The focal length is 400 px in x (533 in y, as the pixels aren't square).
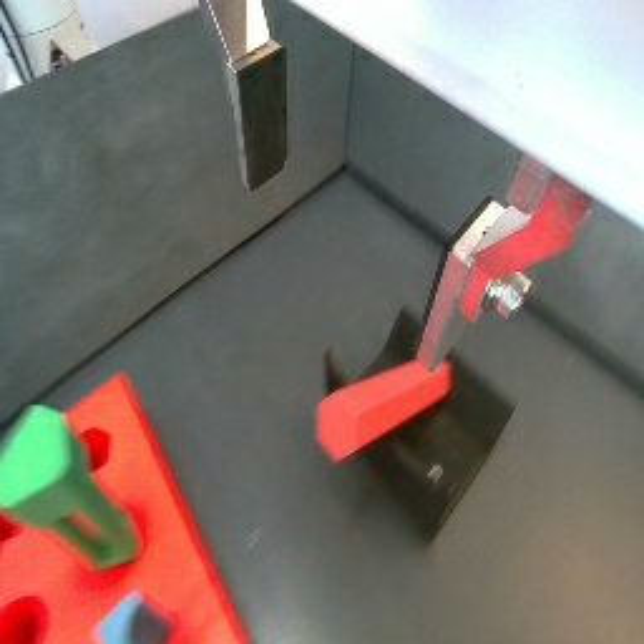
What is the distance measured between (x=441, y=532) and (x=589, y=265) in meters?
0.250

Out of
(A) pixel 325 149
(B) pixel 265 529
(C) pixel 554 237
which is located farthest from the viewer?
(A) pixel 325 149

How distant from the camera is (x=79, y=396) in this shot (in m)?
0.399

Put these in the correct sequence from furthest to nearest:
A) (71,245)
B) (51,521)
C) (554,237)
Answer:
(71,245)
(51,521)
(554,237)

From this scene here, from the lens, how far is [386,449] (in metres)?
0.298

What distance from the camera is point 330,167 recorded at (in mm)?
545

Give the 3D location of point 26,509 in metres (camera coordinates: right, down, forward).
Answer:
(-0.142, 0.068, 0.192)

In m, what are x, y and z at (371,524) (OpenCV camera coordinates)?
(0.046, 0.122, 0.320)

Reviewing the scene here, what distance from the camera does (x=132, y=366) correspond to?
413 mm

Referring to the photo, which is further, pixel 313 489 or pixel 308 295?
pixel 308 295

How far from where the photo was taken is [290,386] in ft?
1.280

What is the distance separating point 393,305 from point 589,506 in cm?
22.0

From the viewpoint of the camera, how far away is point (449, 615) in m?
0.284

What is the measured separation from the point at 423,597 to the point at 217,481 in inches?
7.16

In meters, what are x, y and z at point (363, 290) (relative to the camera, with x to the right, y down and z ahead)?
(0.055, -0.029, 0.447)

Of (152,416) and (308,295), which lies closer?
(152,416)

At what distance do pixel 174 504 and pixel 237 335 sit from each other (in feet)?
0.548

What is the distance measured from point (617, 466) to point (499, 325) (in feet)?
0.446

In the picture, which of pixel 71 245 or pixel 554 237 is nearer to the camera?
pixel 554 237

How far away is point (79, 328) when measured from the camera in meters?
0.410

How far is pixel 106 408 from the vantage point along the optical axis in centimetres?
33.0

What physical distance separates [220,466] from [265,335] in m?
0.116

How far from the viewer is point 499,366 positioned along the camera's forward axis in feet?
1.267
